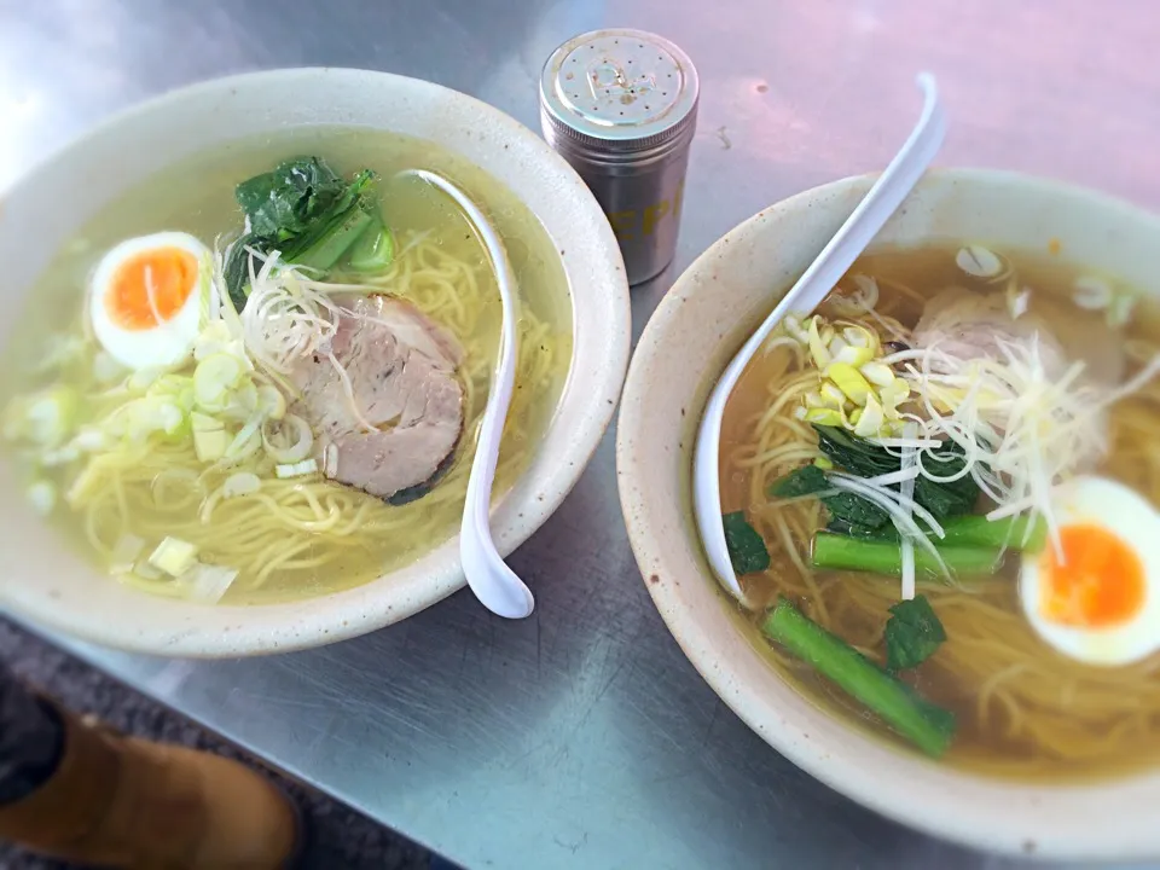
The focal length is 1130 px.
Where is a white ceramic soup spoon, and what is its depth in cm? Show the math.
Position in the image: (805, 305)
Edges: (703, 544), (932, 76)
Span in pixels = √((932 − 703)² + (544 − 76)²) = 521 px
True span ≈ 16.3 cm
Distance = focal length × true span ÷ span in pixels = 1130 × 16.3 ÷ 521 = 35.4 cm
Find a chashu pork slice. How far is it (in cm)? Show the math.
Position in the image: (383, 400)
Edges: (383, 296), (388, 499)
Span in pixels = √((388 − 383)² + (499 − 296)²) = 203 px
True span ≈ 6.8 cm
Distance = focal length × true span ÷ span in pixels = 1130 × 6.8 ÷ 203 = 37.9 cm
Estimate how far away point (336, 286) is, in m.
0.395
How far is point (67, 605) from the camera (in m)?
0.311
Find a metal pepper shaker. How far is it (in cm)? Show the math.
Position in the image: (625, 133)
Edges: (601, 32), (659, 273)
Span in pixels = √((659 − 601)² + (273 − 32)²) = 248 px
True span ≈ 8.1 cm
Distance = focal length × true span ÷ span in pixels = 1130 × 8.1 ÷ 248 = 36.9 cm
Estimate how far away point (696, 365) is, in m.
0.348
